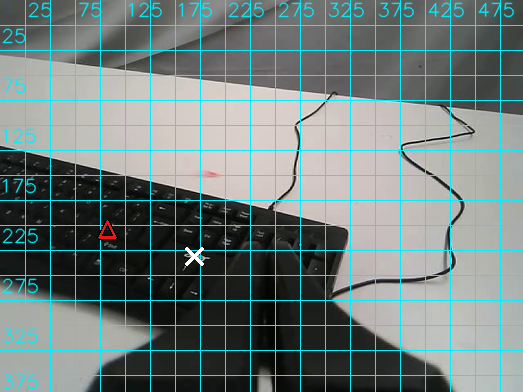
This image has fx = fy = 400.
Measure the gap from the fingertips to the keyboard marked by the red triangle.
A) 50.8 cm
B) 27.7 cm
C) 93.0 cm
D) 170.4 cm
B
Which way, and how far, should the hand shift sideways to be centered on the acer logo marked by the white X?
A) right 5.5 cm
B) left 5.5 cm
B
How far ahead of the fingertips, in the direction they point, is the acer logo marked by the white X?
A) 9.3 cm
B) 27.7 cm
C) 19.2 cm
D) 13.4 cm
C
